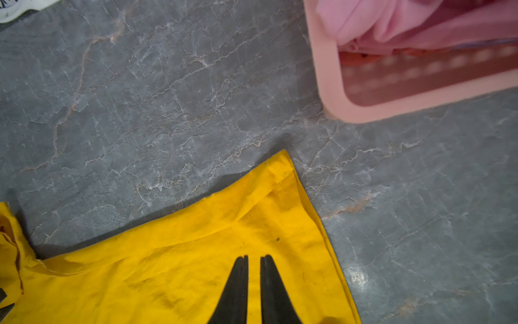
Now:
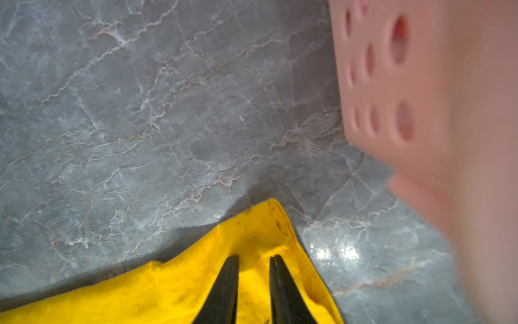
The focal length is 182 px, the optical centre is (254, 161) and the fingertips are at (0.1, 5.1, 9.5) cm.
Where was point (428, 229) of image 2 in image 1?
[376, 171]
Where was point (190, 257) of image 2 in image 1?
[233, 189]
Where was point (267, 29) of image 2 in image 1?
[284, 61]
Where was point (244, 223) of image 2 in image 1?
[266, 168]
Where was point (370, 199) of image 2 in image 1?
[341, 153]
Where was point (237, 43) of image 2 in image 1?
[268, 67]
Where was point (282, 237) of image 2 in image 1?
[289, 176]
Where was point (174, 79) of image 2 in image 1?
[232, 85]
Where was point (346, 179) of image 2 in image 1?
[326, 141]
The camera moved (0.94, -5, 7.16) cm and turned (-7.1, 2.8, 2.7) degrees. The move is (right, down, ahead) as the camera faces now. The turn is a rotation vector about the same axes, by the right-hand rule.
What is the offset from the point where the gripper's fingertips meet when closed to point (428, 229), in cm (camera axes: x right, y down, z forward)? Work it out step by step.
Same point in image 1: (376, 171)
Lens distortion: small
Corrected for the turn = (376, 171) rotated by (7.1, -2.8, -2.7) degrees = (364, 143)
Shift in y = 143 − 229 = -86 px
Pixels from centre = 143 − 161 = -18 px
Depth = (focal length × move down − pixels from centre × move ahead) / shift = (182 × (-5) − (-18) × 7.16) / (-86) = (-910 − (-128.88)) / (-86) = -781.12 / (-86) = 9.1 cm
Right of the camera ≈ 8.8 cm
Down from the camera ≈ 3.2 cm
From the fingertips = (right, down, depth) − fingertips = (8.8, 3.2, 9.1) − (0.1, 5.1, 9.5) = (8.7, -1.9, -0.4) cm
If I closed now, would that point be between the fingertips? no
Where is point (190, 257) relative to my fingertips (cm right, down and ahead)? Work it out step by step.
Same point in image 1: (233, 189)
Lens distortion: small
Corrected for the turn = (233, 189) rotated by (7.1, -2.8, -2.7) degrees = (225, 168)
Shift in y = 168 − 257 = -89 px
Pixels from centre = 168 − 161 = 7 px
Depth = (focal length × move down − pixels from centre × move ahead) / shift = (182 × (-5) − 7 × 7.16) / (-89) = (-910 − 50.12) / (-89) = -960.12 / (-89) = 10.8 cm
Right of the camera ≈ -3.8 cm
Down from the camera ≈ 5.3 cm
From the fingertips = (right, down, depth) − fingertips = (-3.8, 5.3, 10.8) − (0.1, 5.1, 9.5) = (-3.9, 0.2, 1.3) cm
If I closed now, would that point be between the fingertips? maybe
